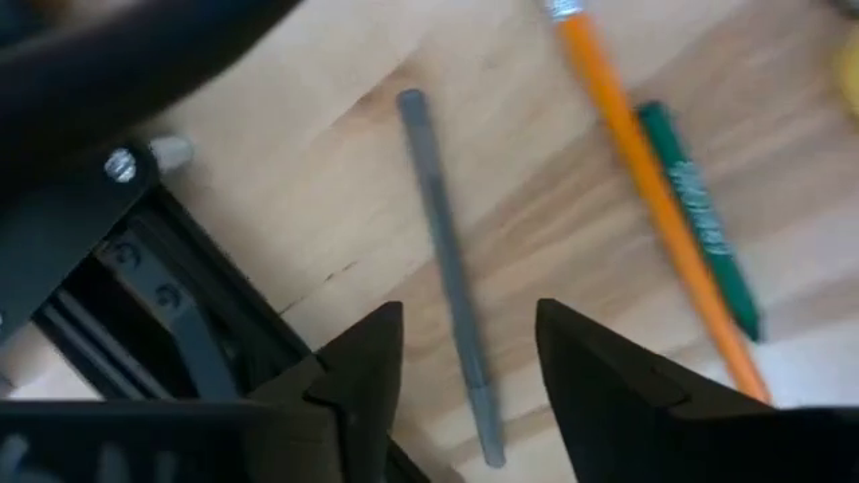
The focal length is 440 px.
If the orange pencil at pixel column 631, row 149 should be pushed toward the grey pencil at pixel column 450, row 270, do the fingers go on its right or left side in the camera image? right
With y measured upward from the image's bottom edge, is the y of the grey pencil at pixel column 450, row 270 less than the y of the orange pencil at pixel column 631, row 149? yes
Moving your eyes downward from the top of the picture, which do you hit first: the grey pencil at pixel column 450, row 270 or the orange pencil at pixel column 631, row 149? the orange pencil
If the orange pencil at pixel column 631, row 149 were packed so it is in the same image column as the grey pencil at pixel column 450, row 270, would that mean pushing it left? yes
